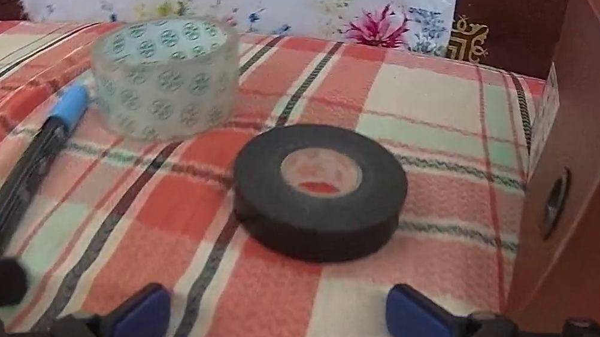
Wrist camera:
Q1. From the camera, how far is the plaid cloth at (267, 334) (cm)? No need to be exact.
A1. Around 15 centimeters.

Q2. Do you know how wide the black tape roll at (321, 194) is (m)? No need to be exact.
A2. Around 0.07 meters.

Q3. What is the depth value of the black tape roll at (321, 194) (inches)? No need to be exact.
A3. Around 7 inches.

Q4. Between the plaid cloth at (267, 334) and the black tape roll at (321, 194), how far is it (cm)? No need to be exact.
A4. Around 6 centimeters.

